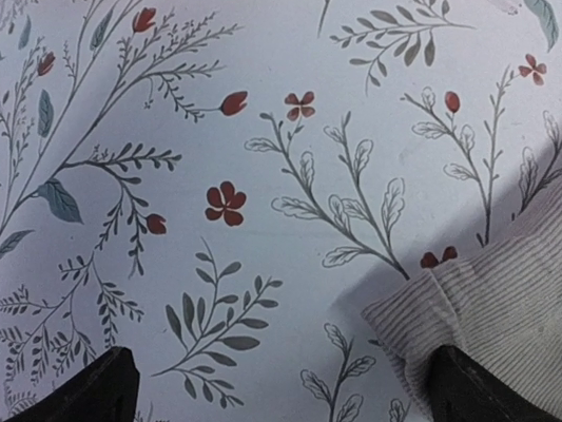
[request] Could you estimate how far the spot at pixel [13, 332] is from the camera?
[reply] Approximately 158 millimeters.
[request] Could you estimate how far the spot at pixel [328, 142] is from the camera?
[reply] Approximately 124 millimeters.
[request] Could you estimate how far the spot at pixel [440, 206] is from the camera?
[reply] Approximately 112 millimeters.
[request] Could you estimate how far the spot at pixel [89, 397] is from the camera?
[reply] Approximately 70 millimeters.
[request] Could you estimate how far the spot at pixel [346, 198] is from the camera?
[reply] Approximately 121 millimeters.
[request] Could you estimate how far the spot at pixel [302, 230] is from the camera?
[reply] Approximately 123 millimeters.
